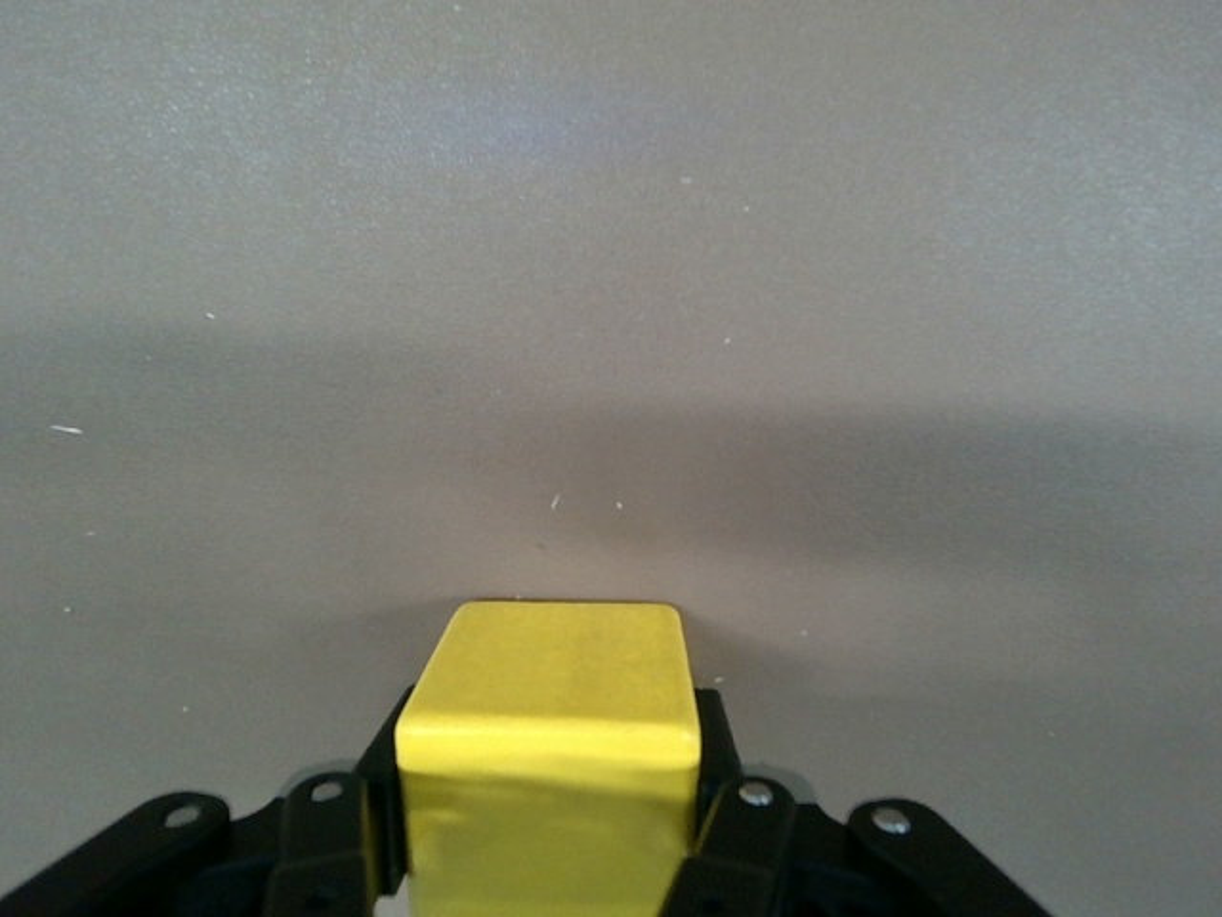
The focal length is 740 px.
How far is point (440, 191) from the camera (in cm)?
14.7
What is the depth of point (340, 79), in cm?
14.3
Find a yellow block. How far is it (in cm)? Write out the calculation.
Location: (548, 726)
Edge pixels: (398, 759), (697, 759)
Apparent size = 697 - 398 = 299 px
True size ≈ 4.9 cm
Depth = focal length × true size / apparent size = 740 × 4.9 / 299 = 12.1 cm
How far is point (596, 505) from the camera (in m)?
0.160
